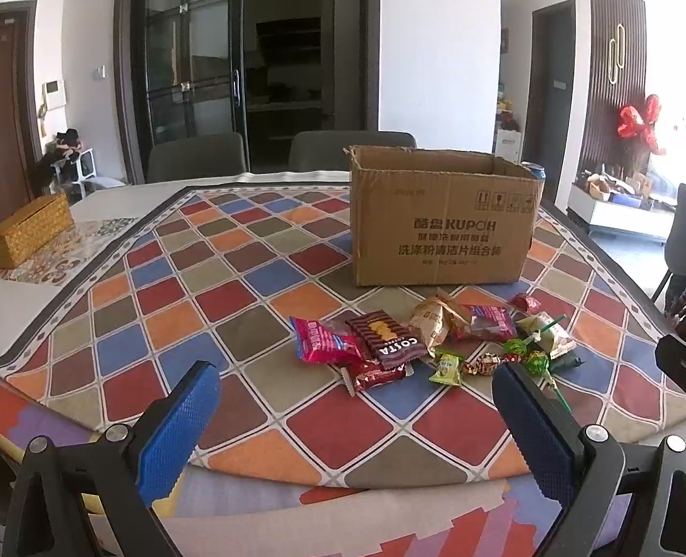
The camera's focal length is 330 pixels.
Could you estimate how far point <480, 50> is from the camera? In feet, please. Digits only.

3.9

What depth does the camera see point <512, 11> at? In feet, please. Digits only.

8.4

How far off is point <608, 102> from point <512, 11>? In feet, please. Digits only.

6.6

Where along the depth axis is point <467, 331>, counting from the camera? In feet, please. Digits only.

1.1

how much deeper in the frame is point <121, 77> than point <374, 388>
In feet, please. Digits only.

3.5

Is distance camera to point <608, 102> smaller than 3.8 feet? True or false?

False

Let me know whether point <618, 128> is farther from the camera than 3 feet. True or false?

True

